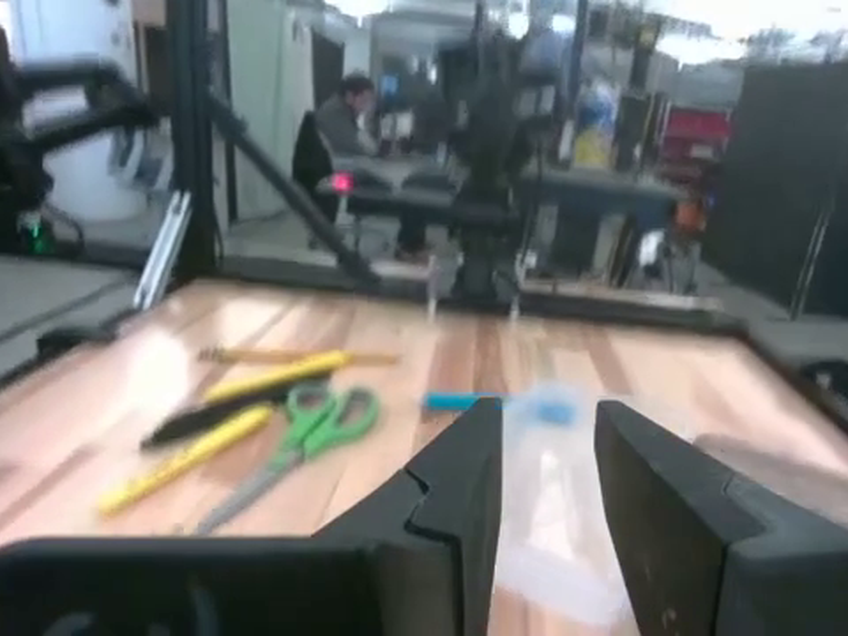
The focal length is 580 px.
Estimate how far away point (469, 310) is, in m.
0.760
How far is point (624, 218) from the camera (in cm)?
137.7
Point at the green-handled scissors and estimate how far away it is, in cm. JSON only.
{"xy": [331, 417], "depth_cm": 44.5}
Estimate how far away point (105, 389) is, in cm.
46.3
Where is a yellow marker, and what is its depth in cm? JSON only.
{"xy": [249, 421], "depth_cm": 42.1}
